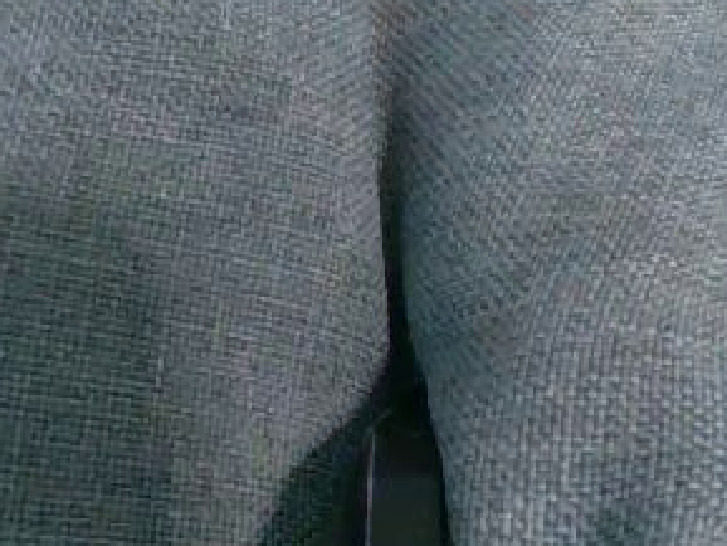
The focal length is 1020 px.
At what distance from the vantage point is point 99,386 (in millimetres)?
91

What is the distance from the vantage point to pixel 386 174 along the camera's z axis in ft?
0.34

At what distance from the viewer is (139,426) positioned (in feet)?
0.30

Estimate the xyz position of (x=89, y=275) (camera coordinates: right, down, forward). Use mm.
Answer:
(-25, 0, 93)

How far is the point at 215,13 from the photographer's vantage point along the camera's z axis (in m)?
0.10

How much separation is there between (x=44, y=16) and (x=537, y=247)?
5.3 cm

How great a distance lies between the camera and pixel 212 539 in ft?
0.30

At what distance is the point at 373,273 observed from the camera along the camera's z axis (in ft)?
0.34

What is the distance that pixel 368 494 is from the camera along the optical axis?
0.259 feet

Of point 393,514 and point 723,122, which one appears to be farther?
point 723,122

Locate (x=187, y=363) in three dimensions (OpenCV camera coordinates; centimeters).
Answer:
(-1.6, 0.8, 9.4)

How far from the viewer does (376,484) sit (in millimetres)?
79

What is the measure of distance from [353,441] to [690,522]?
0.04 metres

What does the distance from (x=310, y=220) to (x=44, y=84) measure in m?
0.03

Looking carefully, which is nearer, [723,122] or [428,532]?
[428,532]

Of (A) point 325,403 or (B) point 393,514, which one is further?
(A) point 325,403

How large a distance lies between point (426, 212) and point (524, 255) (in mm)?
13

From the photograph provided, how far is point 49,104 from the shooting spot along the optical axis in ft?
0.32

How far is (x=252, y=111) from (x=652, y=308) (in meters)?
0.04

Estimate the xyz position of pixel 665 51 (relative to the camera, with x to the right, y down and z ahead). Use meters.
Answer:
(0.031, -0.023, 0.102)
